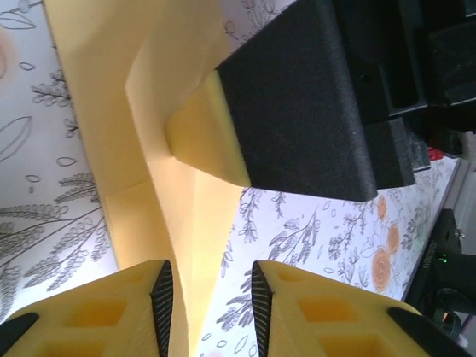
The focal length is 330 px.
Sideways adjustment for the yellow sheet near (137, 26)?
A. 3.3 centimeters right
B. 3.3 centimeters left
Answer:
B
